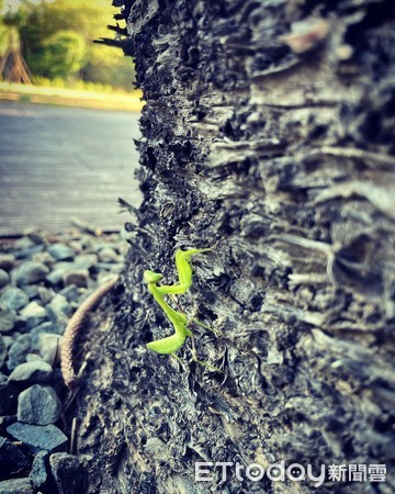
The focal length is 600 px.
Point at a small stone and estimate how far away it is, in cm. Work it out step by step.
Position in the image: (38, 436)
Edge pixels: (7, 429), (66, 444)
Span in pixels = √((66 - 7)² + (444 - 429)²) = 61 px
Physical span ≈ 3.2 cm
Depth = focal length · physical span / span in pixels = 600 · 3.2 / 61 = 31.5 cm
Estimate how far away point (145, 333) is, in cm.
29.7
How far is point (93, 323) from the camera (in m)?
0.357
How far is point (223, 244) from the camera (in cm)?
24.6
